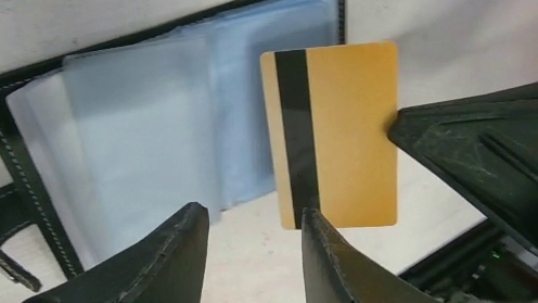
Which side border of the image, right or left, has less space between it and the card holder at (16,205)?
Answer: Left
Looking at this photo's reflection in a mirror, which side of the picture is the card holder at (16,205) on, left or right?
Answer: Right
